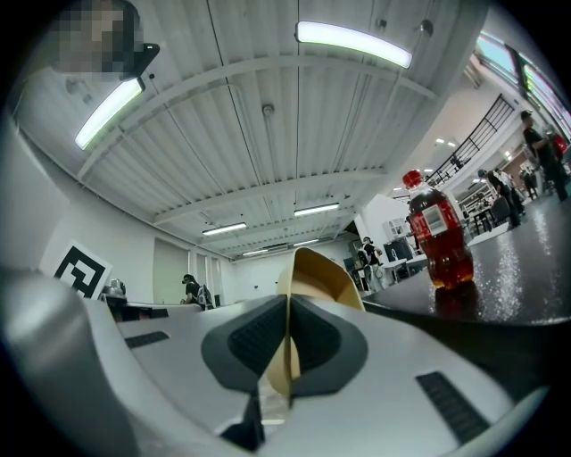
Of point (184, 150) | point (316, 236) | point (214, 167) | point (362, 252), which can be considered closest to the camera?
point (184, 150)

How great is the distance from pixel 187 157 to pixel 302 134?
166.0 centimetres

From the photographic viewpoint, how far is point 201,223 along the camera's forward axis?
10.392 feet

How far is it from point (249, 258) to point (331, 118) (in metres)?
5.221

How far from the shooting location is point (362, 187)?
3.181 meters

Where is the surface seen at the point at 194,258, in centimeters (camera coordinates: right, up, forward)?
(-306.4, -100.9, 381.3)

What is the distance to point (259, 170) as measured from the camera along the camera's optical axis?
2.142 m

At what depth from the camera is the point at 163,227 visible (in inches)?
108.01

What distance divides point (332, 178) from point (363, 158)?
76.7 cm

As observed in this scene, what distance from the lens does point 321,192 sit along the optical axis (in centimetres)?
315.9

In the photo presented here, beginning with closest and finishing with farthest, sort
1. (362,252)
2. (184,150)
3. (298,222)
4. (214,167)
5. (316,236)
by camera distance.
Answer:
(184,150), (214,167), (362,252), (298,222), (316,236)

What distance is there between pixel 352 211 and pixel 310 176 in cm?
215.2

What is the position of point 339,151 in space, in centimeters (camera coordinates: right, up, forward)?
(89.5, 132.4, 206.5)

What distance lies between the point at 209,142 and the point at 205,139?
2.34 inches

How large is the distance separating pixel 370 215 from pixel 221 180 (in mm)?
3897

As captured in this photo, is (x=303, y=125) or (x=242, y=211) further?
(x=242, y=211)

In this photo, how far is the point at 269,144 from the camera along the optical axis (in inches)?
68.09

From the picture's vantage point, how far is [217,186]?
7.283ft

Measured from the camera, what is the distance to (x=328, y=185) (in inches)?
115.52

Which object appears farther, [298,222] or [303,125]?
[298,222]

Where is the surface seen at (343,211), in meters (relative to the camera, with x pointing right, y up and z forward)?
(1.769, 0.519, 4.035)

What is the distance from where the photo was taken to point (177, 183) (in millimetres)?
1858

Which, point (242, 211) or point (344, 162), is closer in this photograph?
point (344, 162)
